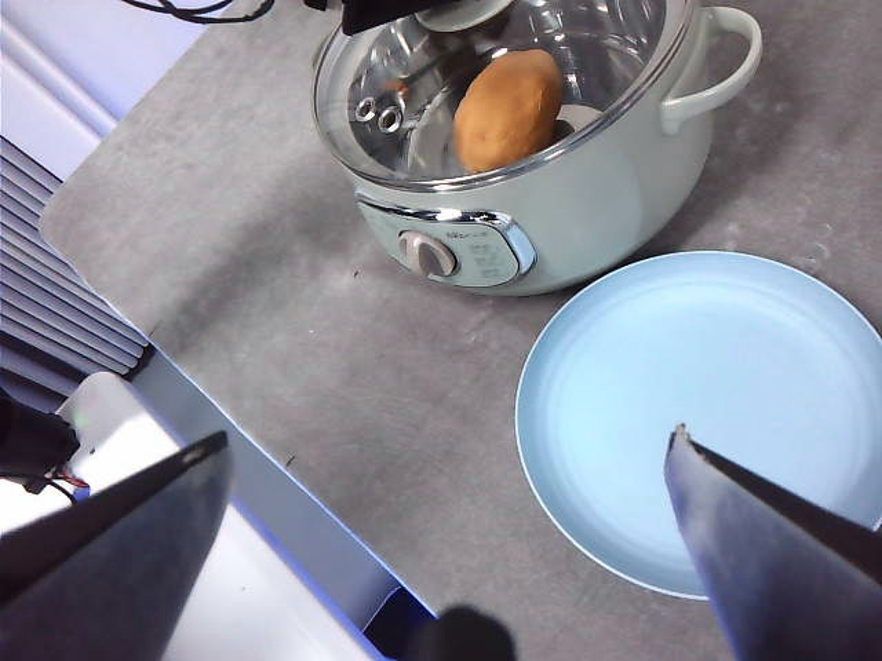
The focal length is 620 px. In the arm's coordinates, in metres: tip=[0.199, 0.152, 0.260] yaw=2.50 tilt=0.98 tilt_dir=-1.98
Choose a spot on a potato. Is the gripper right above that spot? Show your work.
Potato: at (509, 108)
Going straight down, the gripper lands at: (599, 619)
Error right in the image: about -0.009 m
Error up in the image: about 0.283 m
Image right, in the arm's axes = (cos(yaw), sin(yaw)) = (cos(2.50), sin(2.50)) = (-0.801, 0.598)
Image up, in the arm's axes = (-sin(yaw), cos(yaw)) = (-0.598, -0.801)
Move = error right * image right + error up * image up = -0.009 * (-0.801, 0.598) + 0.283 * (-0.598, -0.801) = (-0.162, -0.232) m
New position = tip + move = (0.199, 0.152) + (-0.162, -0.232) = (0.037, -0.080) m
Distance to move = sqrt((-0.162)^2 + (-0.232)^2) = 0.283 m
Lined up (within 0.02 m)? 0.283 >= 0.02, so no
